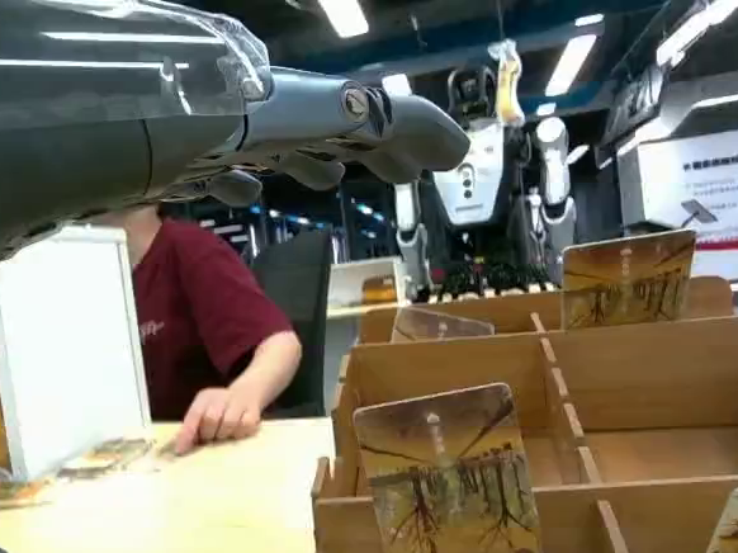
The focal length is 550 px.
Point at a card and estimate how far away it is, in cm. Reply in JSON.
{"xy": [446, 473], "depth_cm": 18.3}
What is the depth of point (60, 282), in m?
0.600
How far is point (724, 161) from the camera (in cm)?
431.0
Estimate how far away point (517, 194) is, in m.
2.014
